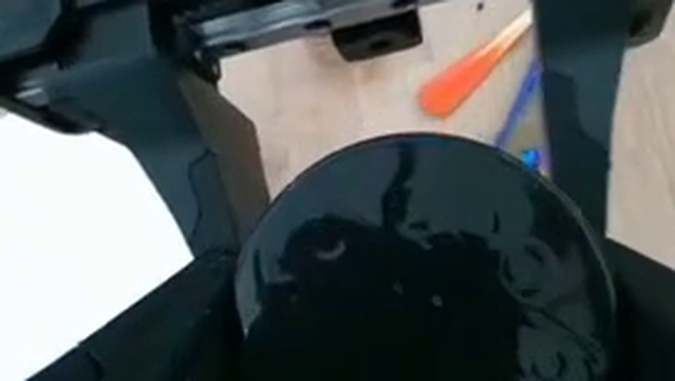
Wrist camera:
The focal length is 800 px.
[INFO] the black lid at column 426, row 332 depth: 8.9 centimeters
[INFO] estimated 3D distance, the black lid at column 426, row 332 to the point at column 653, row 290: 2.5 centimeters
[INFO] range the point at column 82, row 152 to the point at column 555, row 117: 31.3 centimeters
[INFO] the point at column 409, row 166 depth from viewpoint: 9.1 centimeters
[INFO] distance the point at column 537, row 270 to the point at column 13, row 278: 38.9 centimeters
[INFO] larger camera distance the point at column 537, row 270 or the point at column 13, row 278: the point at column 13, row 278
